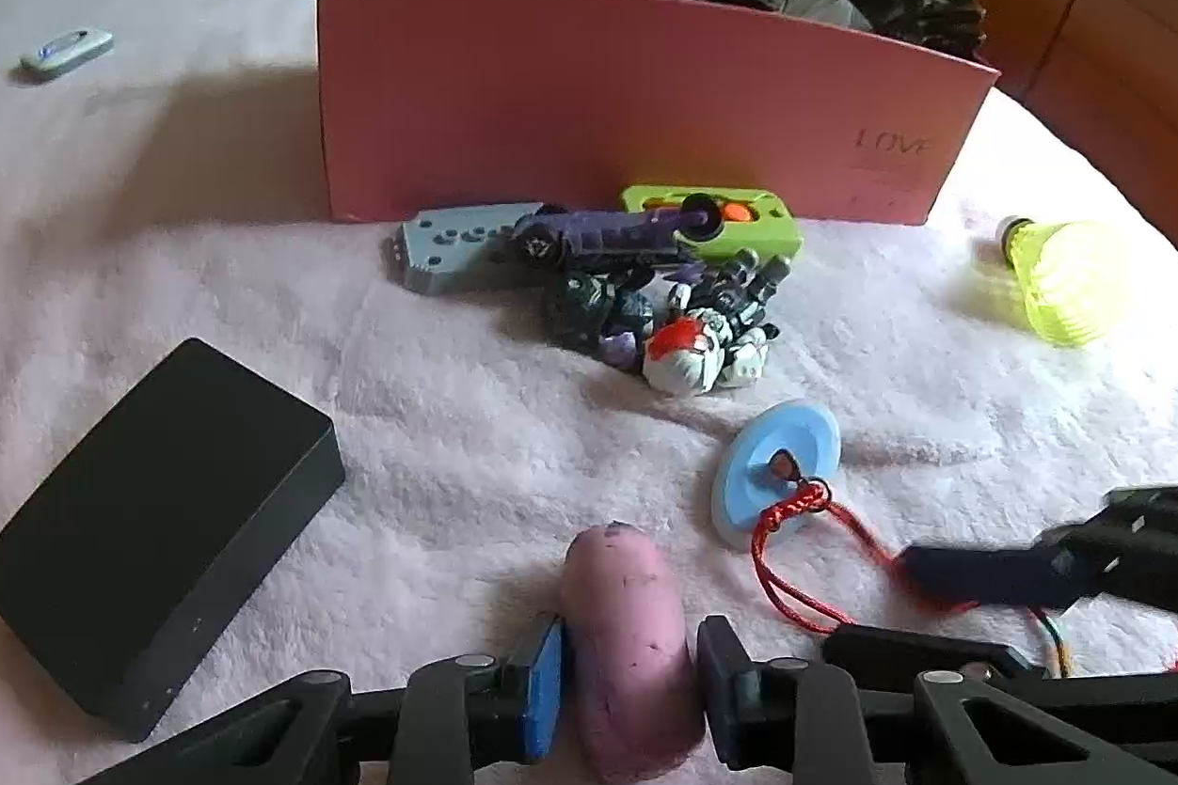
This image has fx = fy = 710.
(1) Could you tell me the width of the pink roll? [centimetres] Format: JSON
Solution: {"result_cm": 2.4}
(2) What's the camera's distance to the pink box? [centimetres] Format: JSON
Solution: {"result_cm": 23.1}
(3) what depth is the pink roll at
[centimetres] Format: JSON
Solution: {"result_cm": 13.2}
